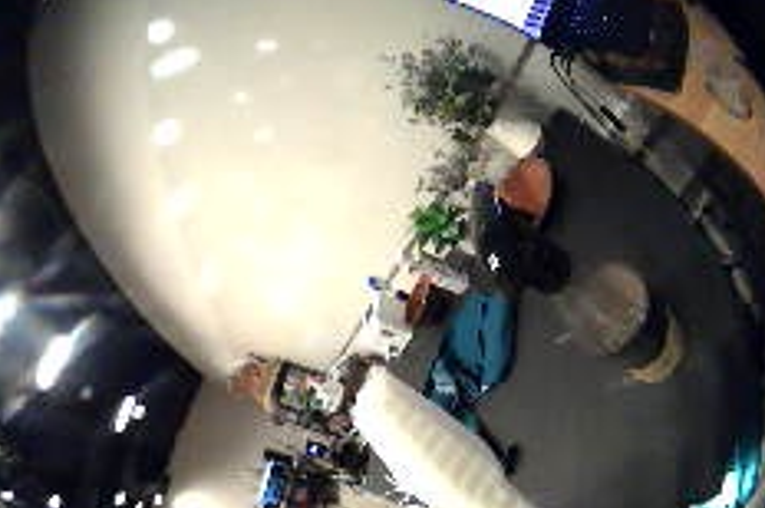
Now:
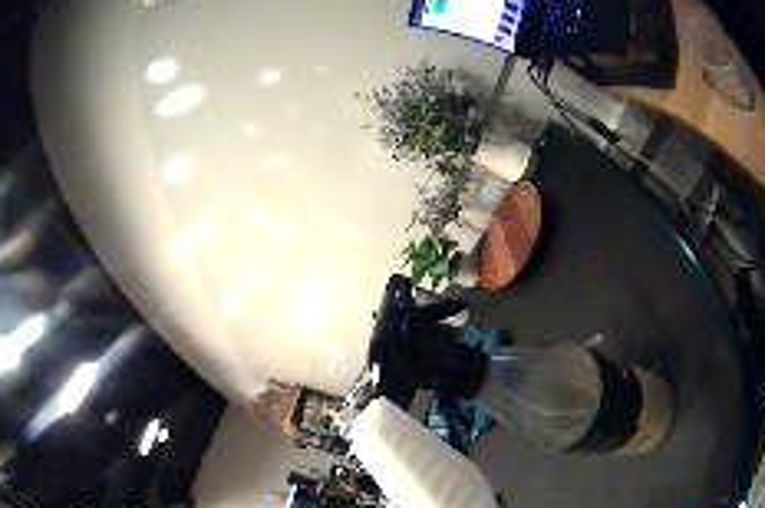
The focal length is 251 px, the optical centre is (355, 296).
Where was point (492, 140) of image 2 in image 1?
[507, 116]
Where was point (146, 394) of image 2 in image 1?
[121, 369]
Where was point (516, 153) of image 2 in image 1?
[526, 131]
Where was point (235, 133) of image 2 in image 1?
[242, 87]
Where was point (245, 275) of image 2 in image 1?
[233, 240]
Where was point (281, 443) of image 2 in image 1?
[257, 419]
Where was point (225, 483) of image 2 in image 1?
[200, 460]
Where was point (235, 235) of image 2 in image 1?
[227, 196]
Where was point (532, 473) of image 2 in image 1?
[551, 420]
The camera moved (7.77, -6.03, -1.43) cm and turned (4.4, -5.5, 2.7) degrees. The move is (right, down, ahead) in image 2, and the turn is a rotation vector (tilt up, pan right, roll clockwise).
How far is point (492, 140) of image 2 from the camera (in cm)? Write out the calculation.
In image 1: (507, 116)
Lens distortion: too large to triangulate
Depth by eye ≈ 46.4 cm
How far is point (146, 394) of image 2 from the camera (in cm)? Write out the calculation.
In image 1: (121, 369)
Lens distortion: too large to triangulate
Depth by eye ≈ 289.1 cm
